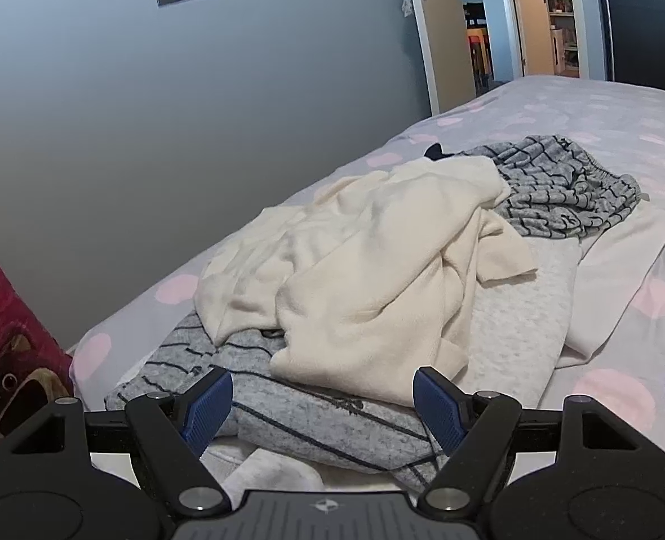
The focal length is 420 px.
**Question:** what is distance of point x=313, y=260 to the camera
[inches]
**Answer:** 13.3 in.

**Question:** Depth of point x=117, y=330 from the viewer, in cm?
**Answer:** 49.6 cm.

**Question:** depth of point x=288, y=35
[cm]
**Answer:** 146.0 cm.

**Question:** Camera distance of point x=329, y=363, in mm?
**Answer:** 243 mm.

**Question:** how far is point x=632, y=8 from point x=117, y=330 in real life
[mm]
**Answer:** 2525 mm.

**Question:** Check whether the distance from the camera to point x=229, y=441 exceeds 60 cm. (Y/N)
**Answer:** N.

